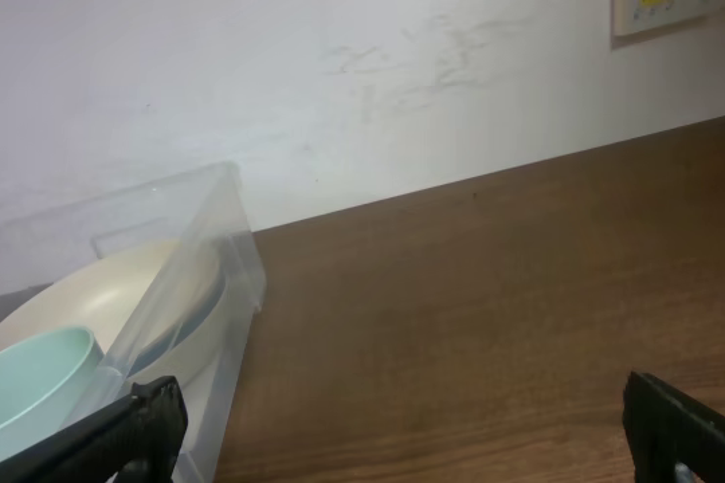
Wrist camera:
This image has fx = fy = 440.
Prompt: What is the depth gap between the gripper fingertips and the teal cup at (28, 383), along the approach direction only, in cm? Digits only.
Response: 10.8

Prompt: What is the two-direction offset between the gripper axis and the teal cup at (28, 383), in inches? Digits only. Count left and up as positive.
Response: (7.8, -3.8)

